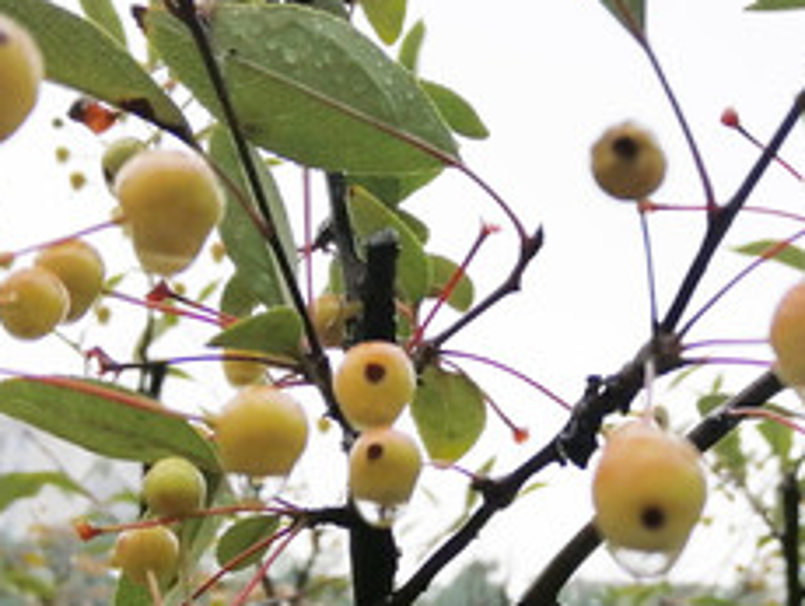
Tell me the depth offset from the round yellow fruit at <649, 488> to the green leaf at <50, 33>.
by 2.3 cm
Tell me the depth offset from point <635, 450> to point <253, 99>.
by 3.0 cm
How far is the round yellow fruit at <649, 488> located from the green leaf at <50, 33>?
Looks like 7.2 cm.
